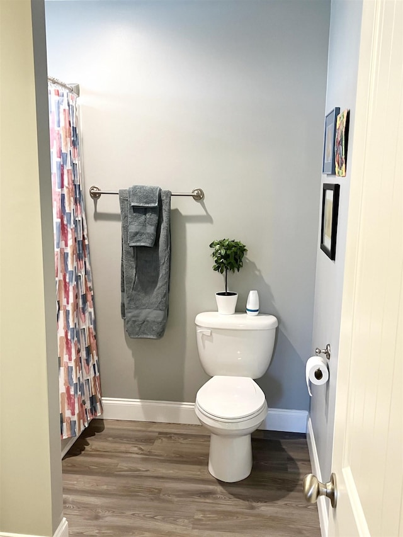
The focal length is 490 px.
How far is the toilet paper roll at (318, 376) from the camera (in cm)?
221.9
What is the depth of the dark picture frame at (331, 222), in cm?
230.3
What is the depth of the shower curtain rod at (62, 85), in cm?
277.0
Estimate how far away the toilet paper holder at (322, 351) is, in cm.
222.0
